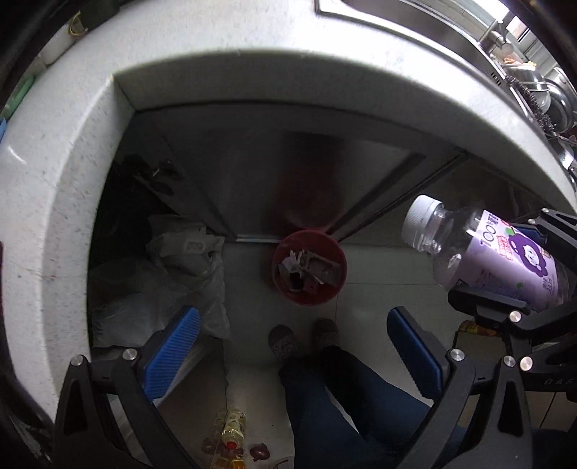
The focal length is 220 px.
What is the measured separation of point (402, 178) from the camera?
0.29 m

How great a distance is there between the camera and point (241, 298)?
84.5cm

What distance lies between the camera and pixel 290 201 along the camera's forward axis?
42.7cm

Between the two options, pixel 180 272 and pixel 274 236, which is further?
pixel 274 236

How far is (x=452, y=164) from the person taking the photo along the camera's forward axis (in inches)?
8.45

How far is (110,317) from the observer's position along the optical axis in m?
0.30

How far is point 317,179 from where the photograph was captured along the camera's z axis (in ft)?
1.05

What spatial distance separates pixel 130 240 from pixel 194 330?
47.9 cm

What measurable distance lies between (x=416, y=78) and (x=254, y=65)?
0.370 ft

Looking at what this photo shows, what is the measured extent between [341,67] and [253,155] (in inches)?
6.50

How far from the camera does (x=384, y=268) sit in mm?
946

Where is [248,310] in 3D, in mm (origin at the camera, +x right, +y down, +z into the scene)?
(-167, 271, 841)

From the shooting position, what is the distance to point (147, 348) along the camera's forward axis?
2.74 inches

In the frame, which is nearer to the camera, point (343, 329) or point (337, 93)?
point (337, 93)

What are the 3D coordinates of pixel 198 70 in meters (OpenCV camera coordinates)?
(-0.065, -0.120, 0.110)

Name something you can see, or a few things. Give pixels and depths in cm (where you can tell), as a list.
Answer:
- red bin (309,268): 75.1 cm
- white speckled countertop (252,72): 11.8 cm
- oil bottle (230,429)

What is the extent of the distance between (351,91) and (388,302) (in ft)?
3.18

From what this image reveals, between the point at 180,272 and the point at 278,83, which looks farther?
the point at 180,272
